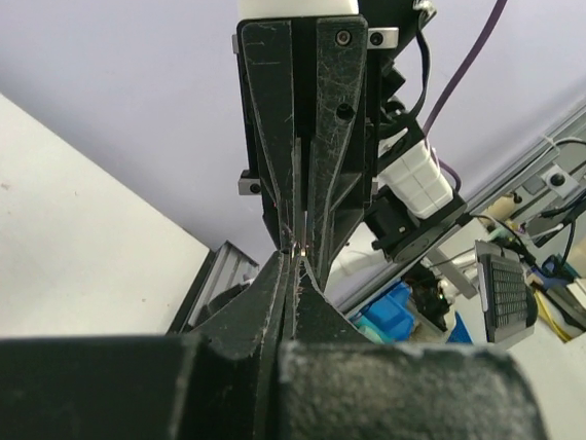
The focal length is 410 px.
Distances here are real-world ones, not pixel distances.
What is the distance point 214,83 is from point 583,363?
2372 mm

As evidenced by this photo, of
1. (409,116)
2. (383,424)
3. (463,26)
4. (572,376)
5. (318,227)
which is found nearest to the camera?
(383,424)

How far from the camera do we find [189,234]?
0.832 metres

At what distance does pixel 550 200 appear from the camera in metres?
0.731

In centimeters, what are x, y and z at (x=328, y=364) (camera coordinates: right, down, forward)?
(0.3, 1.2, 3.2)

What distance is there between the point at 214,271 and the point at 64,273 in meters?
0.273

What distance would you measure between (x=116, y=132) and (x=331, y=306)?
800 millimetres

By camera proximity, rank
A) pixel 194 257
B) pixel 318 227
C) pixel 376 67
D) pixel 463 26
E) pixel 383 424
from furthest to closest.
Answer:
pixel 194 257, pixel 463 26, pixel 376 67, pixel 318 227, pixel 383 424

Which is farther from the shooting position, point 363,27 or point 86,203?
point 86,203

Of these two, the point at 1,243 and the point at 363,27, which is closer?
the point at 363,27

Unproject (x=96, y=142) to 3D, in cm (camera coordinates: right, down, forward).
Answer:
(-38.7, -15.3, 80.0)

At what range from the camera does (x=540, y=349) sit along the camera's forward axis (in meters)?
2.281

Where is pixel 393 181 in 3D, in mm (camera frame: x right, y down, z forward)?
(104, -40, 416)

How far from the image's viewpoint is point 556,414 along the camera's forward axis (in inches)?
79.14

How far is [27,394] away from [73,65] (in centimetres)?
85.6

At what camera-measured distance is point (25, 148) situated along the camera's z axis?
2.220ft

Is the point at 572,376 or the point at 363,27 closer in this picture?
the point at 363,27

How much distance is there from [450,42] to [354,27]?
58.5cm

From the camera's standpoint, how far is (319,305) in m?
0.094

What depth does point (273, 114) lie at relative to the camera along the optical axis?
18.0cm

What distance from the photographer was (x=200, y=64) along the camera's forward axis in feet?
2.361

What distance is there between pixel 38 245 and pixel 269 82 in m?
0.535

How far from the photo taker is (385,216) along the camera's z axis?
0.538 meters
